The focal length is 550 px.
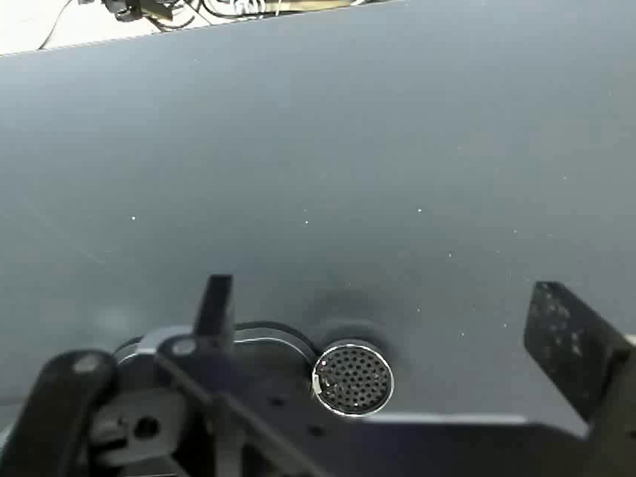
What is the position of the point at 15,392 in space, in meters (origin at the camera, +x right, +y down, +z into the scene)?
(-0.400, 0.204, 0.700)

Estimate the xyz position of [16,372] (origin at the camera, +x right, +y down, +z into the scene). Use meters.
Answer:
(-0.393, 0.176, 0.691)

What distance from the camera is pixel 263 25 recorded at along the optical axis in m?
0.544

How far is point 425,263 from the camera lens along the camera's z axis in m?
0.605

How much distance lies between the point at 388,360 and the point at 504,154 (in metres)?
0.263

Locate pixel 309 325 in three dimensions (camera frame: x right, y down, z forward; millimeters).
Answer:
(-11, 102, 637)

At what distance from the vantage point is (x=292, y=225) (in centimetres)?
60.2

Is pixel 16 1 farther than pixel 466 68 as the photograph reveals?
Yes

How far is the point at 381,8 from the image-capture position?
53.2 cm

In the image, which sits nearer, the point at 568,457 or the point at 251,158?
the point at 568,457

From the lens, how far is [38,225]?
625 millimetres

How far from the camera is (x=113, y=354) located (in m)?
0.666

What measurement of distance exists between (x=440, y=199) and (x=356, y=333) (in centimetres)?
18.0

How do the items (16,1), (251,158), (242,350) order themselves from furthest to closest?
(16,1), (242,350), (251,158)

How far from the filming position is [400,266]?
0.608 metres

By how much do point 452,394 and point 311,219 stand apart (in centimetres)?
26.5

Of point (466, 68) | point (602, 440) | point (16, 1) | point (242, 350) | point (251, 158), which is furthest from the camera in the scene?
point (16, 1)

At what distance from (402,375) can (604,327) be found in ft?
1.744

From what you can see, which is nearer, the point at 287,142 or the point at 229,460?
the point at 229,460

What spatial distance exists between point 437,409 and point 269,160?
0.353 m

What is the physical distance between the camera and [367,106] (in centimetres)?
56.0

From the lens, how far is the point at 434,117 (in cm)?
55.9

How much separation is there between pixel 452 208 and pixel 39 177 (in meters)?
0.462
